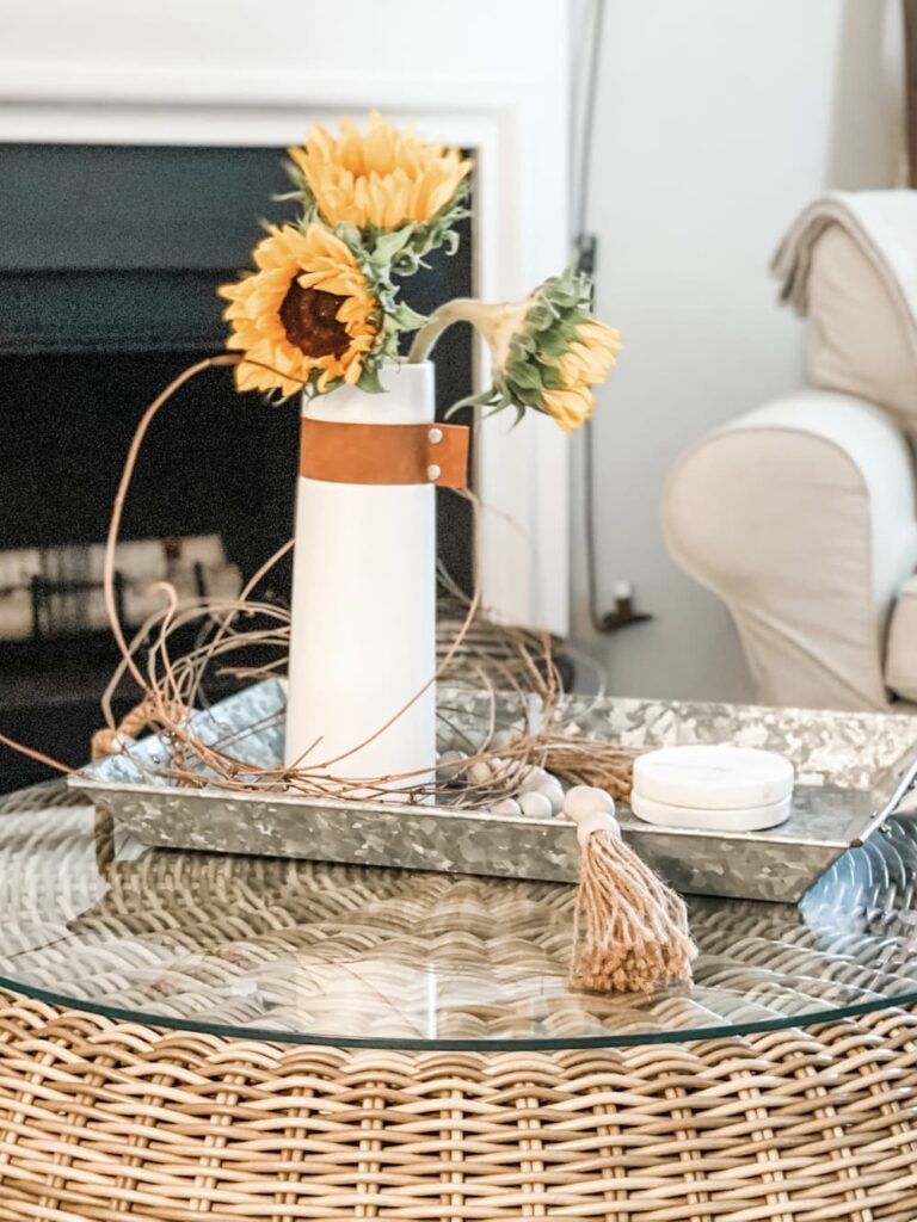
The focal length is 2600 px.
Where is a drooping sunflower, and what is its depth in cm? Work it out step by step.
Pixel: (539, 350)
Edges: (425, 325), (614, 364)
Size in the image = sqrt((614 - 425)^2 + (364 - 325)^2) = 193 px
True size: about 12.1 cm
Depth = focal length * true size / size in the image = 2600 * 12.1 / 193 = 163.0 cm
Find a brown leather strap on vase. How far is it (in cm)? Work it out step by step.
Pixel: (385, 454)
Edges: (300, 450), (467, 456)
Size in the image = sqrt((467 - 300)^2 + (456 - 450)^2) = 167 px
True size: about 10.8 cm
Depth = focal length * true size / size in the image = 2600 * 10.8 / 167 = 168.1 cm
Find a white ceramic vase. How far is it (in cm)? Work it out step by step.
Pixel: (365, 604)
Edges: (358, 779), (385, 369)
Size in the image = sqrt((385 - 358)^2 + (779 - 369)^2) = 411 px
True size: about 26.5 cm
Depth = focal length * true size / size in the image = 2600 * 26.5 / 411 = 167.6 cm
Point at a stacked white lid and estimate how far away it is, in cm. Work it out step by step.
Pixel: (712, 787)
Edges: (633, 785), (792, 790)
Size in the image = sqrt((792 - 633)^2 + (790 - 785)^2) = 159 px
True size: about 9.7 cm
Depth = focal length * true size / size in the image = 2600 * 9.7 / 159 = 158.6 cm
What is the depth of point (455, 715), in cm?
188.7
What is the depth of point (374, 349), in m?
1.62
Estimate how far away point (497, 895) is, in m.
1.58
